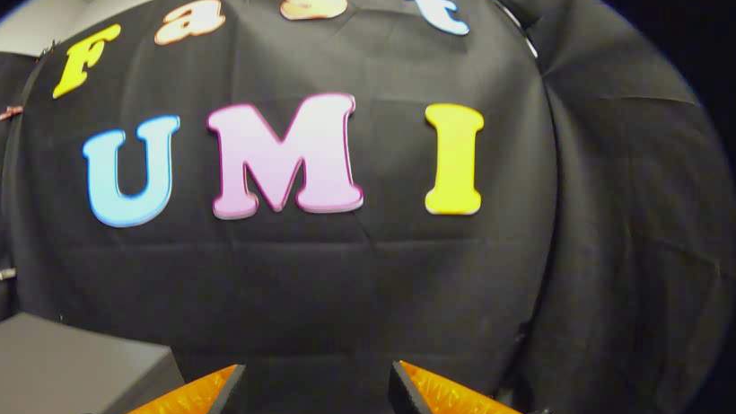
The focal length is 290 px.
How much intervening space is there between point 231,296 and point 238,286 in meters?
0.040

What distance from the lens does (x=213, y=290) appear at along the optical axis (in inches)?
25.37

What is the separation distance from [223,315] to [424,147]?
29.08 inches

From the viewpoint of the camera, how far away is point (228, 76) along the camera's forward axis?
64.9 cm

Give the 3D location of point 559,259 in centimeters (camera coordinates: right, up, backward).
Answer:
(62.0, -15.6, -75.2)

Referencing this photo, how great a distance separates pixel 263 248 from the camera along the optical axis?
0.668 metres

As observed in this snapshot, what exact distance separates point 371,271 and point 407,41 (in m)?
0.781

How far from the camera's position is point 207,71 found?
2.089ft

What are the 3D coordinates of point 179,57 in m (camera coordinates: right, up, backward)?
(-0.520, 0.556, -0.616)

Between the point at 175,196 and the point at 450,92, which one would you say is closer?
the point at 175,196

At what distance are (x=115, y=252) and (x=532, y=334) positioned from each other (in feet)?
4.453

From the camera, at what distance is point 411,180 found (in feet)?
2.386

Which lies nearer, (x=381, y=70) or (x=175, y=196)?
(x=175, y=196)

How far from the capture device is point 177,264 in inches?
24.67

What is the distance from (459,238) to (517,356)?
58.1 cm

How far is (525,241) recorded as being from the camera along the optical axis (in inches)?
30.88

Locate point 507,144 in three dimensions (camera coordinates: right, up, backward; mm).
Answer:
(424, 229, -780)

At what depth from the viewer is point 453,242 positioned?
0.744m

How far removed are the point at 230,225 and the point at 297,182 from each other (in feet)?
0.681

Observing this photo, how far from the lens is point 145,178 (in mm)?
608
